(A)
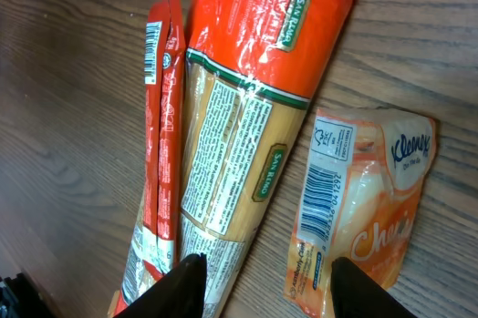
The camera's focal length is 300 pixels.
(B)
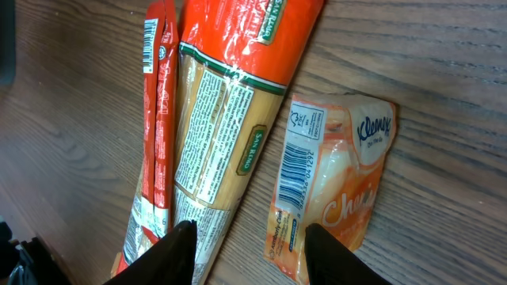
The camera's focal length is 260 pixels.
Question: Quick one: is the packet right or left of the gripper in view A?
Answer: Right

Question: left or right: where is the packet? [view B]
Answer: Right

